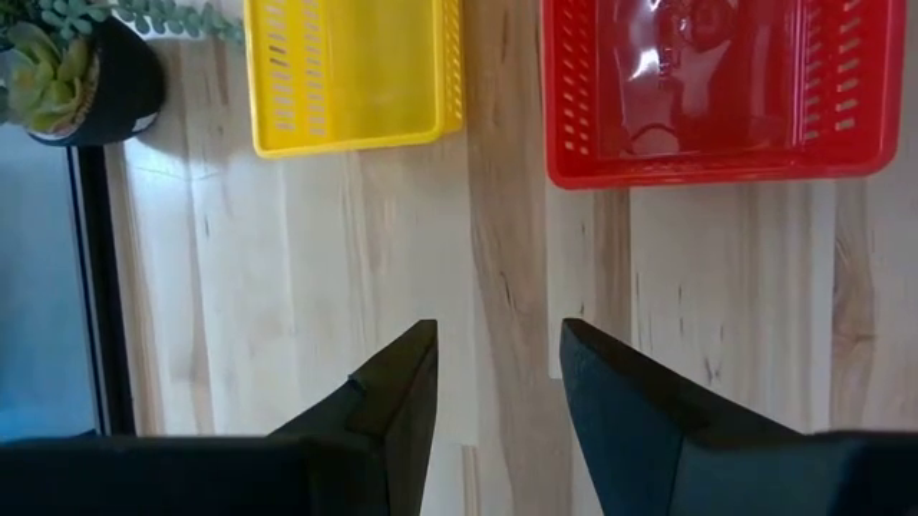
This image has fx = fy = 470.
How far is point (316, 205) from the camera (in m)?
0.313
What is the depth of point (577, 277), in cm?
25.5
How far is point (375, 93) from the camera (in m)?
0.287
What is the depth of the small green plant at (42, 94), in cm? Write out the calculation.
Physical size ~ 5.7 cm
Edge pixels: (36, 132), (52, 40)
Size in the image = sqrt((52 - 36)**2 + (132 - 40)**2) = 93 px
Distance from the camera = focal length * physical size / size in the image = 470 * 5.7 / 93 = 28.8 cm
